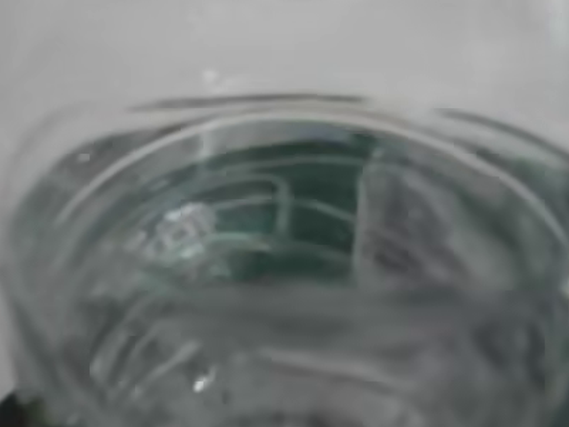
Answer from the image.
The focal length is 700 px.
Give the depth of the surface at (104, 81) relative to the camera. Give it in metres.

The depth is 0.285 m.

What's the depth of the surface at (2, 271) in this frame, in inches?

7.7 in from the camera.

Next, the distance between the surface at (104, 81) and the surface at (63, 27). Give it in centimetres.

Best guess: 5.9 cm.

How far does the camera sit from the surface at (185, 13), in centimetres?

34.9 cm.

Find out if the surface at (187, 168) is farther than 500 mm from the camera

no

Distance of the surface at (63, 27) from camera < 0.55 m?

yes

